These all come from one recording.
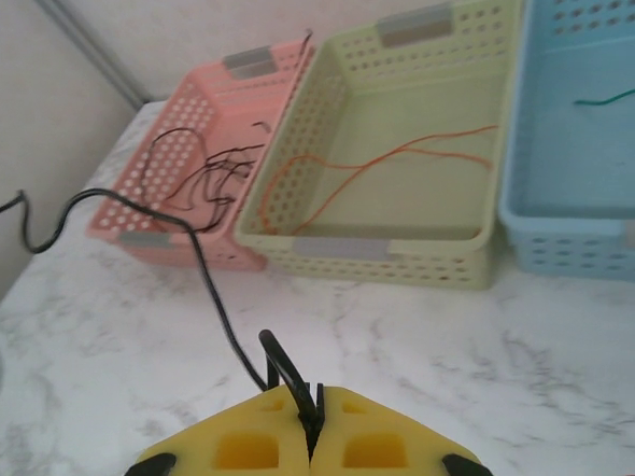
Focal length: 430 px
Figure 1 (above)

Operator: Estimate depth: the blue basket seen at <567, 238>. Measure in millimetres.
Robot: It's roughly 262 mm from the lens.
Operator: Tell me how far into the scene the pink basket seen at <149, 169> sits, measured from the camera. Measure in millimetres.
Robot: That's 546 mm.
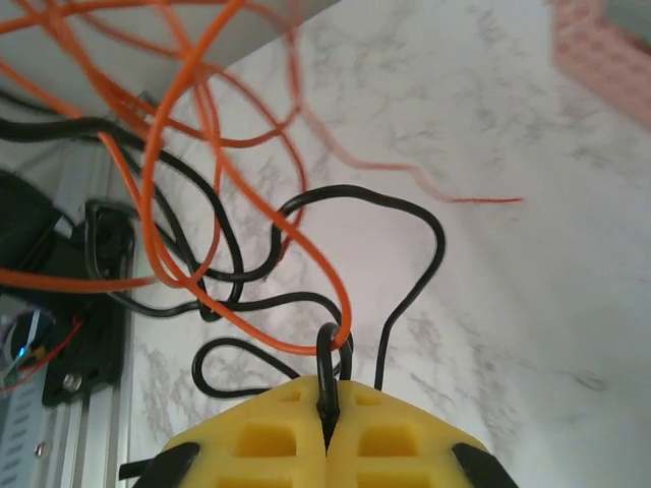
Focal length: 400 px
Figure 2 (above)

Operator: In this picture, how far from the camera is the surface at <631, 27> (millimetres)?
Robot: 187 mm from the camera.
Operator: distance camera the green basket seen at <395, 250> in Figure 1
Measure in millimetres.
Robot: Looks like 291 mm.
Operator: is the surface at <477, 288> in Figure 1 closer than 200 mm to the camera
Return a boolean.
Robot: False
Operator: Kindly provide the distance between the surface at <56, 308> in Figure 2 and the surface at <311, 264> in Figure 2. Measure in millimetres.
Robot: Somewhere around 212 mm.
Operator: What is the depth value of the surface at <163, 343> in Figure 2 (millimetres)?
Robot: It's about 305 mm away.
